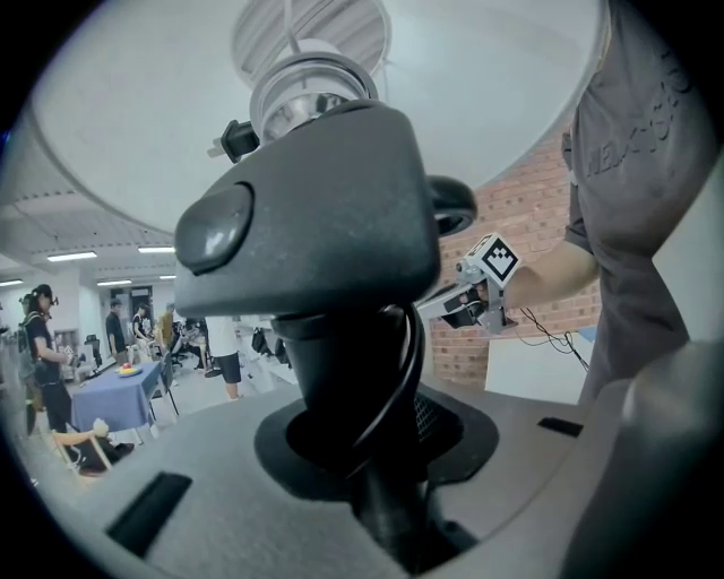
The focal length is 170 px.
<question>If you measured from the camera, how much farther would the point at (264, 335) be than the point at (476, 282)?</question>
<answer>44.5 in.</answer>
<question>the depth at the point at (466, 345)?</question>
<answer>39.8 in.</answer>
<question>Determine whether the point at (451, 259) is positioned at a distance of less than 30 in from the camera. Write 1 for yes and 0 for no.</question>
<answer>0</answer>
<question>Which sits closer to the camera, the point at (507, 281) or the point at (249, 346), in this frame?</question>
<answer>The point at (507, 281).</answer>
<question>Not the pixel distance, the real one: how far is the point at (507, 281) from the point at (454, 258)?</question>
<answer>35.6 in.</answer>
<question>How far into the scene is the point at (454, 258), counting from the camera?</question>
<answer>40.8 in.</answer>
